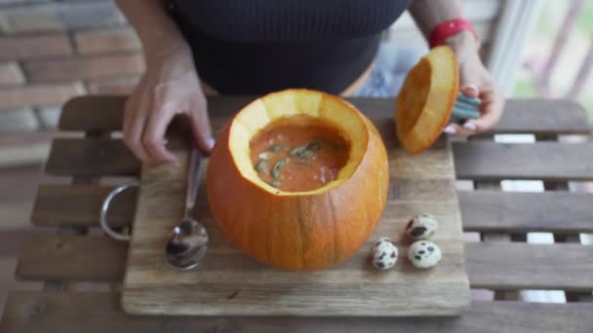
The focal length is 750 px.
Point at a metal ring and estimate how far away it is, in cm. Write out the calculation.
Pixel: (106, 207)
Edge pixels: (109, 236), (119, 186)
Size in the image = sqrt((119 - 109)**2 + (236 - 186)**2) = 51 px
Physical size ~ 6.2 cm
Depth = focal length * physical size / size in the image = 750 * 6.2 / 51 = 91.2 cm
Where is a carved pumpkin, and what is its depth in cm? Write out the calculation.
Pixel: (298, 212)
Edge pixels: (209, 199), (388, 175)
Size in the image = sqrt((388 - 209)**2 + (199 - 175)**2) = 181 px
Physical size ~ 19.1 cm
Depth = focal length * physical size / size in the image = 750 * 19.1 / 181 = 79.1 cm
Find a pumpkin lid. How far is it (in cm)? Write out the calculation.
Pixel: (427, 99)
Edge pixels: (408, 152), (446, 46)
Size in the image = sqrt((446 - 408)**2 + (152 - 46)**2) = 113 px
Physical size ~ 13.1 cm
Depth = focal length * physical size / size in the image = 750 * 13.1 / 113 = 86.9 cm
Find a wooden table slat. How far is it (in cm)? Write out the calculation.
Pixel: (227, 107)
Edge pixels: (63, 111), (586, 115)
Size in the image = sqrt((586 - 63)**2 + (115 - 111)**2) = 523 px
Physical size ~ 70.7 cm
Depth = focal length * physical size / size in the image = 750 * 70.7 / 523 = 101.4 cm
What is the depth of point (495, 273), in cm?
86.6
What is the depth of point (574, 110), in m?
1.009
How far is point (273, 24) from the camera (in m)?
0.922
